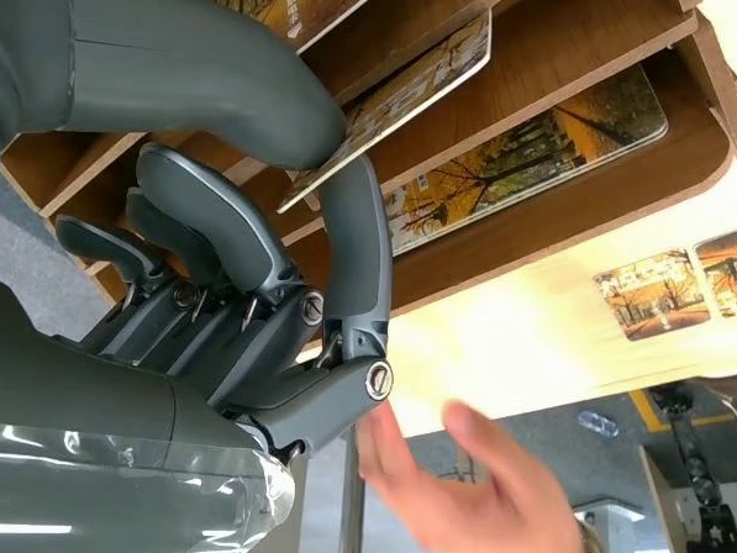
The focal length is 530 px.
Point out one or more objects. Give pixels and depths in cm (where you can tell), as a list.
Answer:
- card (409,90)
- box (583,215): 13.7 cm

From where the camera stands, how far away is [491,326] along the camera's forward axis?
41.8cm

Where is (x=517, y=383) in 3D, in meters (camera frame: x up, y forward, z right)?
(-0.094, 0.474, 0.131)

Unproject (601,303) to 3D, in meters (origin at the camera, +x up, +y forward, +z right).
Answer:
(-0.019, 0.392, 0.168)

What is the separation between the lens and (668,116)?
138 mm

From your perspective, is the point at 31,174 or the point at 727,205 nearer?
the point at 31,174

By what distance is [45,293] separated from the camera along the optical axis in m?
1.35

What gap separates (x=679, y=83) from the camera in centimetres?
14.1

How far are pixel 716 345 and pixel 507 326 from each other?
0.17 meters

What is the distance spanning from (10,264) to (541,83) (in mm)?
1468

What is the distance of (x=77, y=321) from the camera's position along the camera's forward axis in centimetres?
143.4

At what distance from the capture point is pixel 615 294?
1.265ft

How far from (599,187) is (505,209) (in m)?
0.03

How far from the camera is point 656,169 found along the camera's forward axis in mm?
131

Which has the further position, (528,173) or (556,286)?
(556,286)

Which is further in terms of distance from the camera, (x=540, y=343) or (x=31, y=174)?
(x=540, y=343)

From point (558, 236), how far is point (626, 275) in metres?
0.27

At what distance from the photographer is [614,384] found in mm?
472
